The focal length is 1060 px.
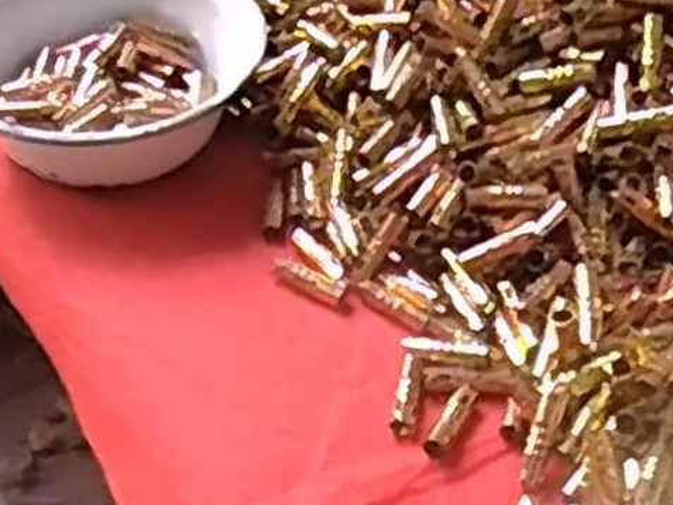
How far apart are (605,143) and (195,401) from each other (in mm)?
239

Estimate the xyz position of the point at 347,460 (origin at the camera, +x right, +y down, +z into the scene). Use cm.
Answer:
(0.5, 8.8, 45.2)

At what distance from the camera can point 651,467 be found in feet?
1.415

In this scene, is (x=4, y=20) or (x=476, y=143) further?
(x=4, y=20)

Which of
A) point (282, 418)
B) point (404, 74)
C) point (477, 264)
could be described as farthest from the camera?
point (404, 74)

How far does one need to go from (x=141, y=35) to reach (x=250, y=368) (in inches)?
9.41

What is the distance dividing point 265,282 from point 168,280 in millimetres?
49

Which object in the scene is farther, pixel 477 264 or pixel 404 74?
pixel 404 74

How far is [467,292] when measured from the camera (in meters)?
0.515

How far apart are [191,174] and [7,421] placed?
534mm

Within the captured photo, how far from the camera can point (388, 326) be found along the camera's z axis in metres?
0.512

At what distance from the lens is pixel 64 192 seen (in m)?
0.568

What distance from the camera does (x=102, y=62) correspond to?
623mm

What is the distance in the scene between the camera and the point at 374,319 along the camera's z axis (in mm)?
516

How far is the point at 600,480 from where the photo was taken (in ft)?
1.440

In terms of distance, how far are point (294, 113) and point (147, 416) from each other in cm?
20.6

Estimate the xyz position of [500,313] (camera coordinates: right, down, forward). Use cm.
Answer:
(7.8, 2.9, 51.1)

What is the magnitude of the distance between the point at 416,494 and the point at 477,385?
0.063 metres

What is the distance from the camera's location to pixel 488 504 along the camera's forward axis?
446 mm

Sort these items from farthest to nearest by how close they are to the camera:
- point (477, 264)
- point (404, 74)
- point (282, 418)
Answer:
point (404, 74), point (477, 264), point (282, 418)

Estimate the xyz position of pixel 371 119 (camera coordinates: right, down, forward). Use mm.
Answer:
(19, -71, 562)

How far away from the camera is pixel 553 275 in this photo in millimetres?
507
